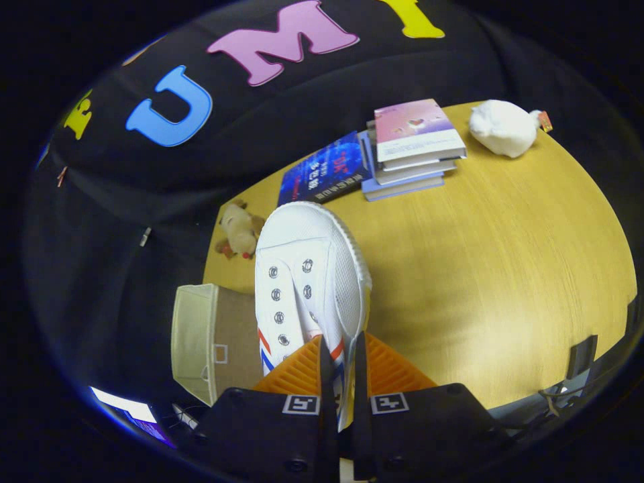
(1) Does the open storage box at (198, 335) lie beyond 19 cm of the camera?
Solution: Yes.
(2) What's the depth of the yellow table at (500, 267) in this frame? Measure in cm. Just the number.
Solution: 24.5
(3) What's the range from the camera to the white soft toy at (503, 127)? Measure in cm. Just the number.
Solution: 24.2
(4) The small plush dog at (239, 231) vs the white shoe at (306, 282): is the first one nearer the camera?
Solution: No.
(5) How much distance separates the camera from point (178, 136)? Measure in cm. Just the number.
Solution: 58.8
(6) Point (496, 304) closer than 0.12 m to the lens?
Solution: No.
